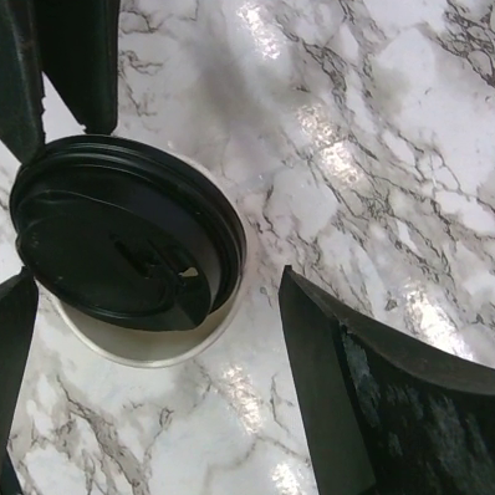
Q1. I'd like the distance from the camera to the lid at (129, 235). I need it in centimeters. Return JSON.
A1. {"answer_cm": 15.8}

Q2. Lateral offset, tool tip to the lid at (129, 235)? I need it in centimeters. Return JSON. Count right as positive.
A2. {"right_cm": -0.9}

